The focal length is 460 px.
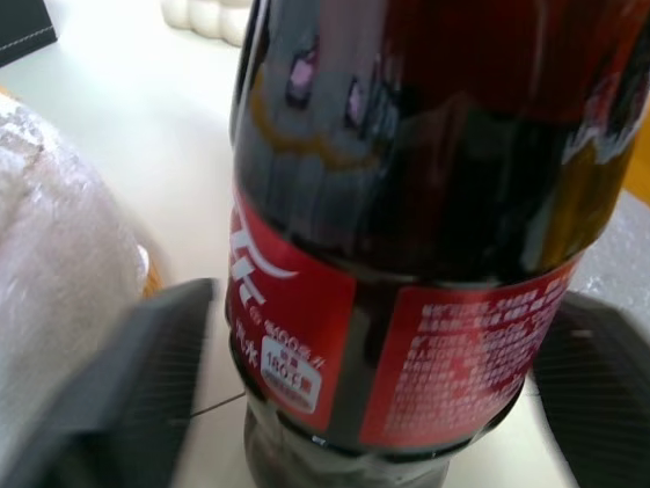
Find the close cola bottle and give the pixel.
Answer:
[413, 233]

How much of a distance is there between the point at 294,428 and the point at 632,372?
4.9 cm

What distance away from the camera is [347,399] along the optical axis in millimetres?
61

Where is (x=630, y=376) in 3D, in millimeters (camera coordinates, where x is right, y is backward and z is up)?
(43, -63, -19)

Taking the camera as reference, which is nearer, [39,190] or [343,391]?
[343,391]

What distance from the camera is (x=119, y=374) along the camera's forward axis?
6.2 cm

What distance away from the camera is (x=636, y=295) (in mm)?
106

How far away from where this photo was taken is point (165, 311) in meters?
0.078

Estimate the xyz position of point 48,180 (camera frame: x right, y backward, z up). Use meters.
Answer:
(-0.060, -0.098, 0.014)

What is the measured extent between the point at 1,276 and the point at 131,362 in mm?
37

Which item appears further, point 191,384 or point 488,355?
point 191,384

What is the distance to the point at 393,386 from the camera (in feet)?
0.191

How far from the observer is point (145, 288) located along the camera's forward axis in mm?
137

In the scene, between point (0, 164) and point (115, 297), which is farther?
point (115, 297)

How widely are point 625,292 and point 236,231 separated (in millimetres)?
96

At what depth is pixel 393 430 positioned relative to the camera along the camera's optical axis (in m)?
0.063

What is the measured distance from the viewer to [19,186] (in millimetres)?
90

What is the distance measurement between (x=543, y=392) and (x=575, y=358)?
0.043 feet
